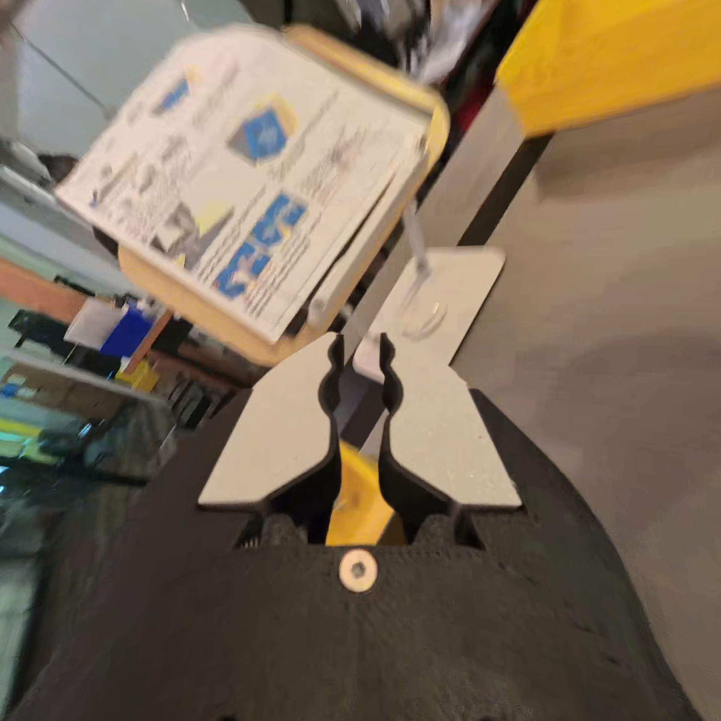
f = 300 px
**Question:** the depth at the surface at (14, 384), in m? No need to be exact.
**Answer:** ~4.3 m

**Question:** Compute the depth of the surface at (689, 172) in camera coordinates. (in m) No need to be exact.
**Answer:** ~0.3 m

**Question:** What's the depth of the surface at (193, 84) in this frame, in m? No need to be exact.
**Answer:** ~0.3 m

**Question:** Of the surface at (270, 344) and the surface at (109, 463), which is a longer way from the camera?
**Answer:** The surface at (109, 463)

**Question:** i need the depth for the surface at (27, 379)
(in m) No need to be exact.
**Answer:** ~4.4 m

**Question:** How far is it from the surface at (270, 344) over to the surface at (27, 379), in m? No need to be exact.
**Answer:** ~6.3 m

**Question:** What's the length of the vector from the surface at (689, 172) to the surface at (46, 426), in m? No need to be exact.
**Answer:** ~6.9 m

